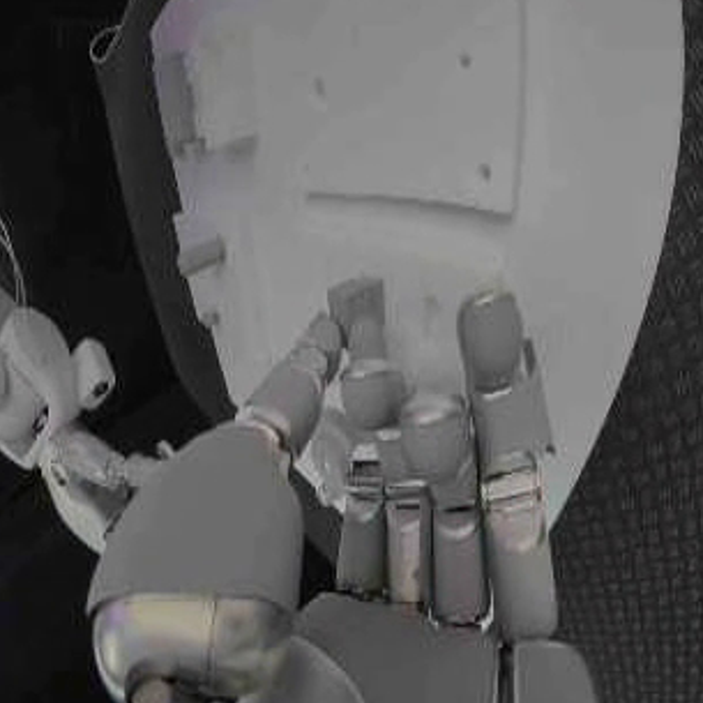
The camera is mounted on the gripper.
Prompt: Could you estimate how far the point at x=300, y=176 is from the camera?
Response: 16.0 centimeters

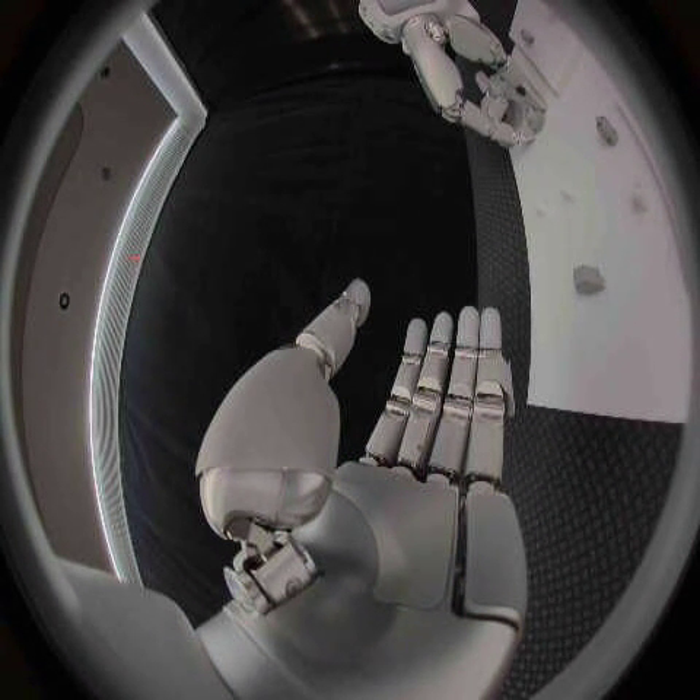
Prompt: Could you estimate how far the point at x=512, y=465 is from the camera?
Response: 18.2 centimeters

